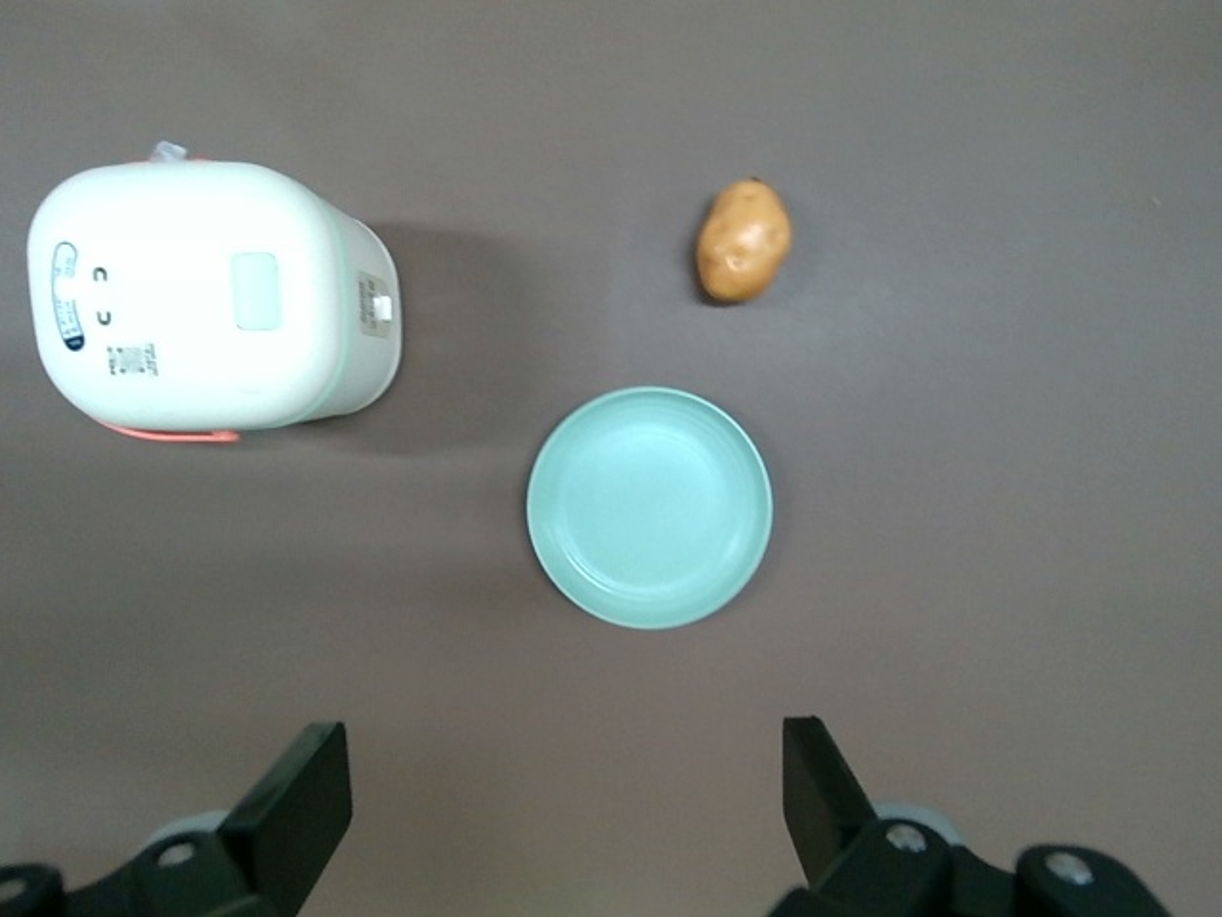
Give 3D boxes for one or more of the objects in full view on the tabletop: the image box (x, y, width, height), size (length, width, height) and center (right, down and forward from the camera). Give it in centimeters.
white rice cooker: [29, 143, 374, 296]; [17.7, 17.1, 18.2]; [-24.9, -10.7, 52.1] cm
turquoise plate: [527, 388, 246, 241]; [19.5, 19.3, 1.7]; [3.2, 4.1, 60.9] cm

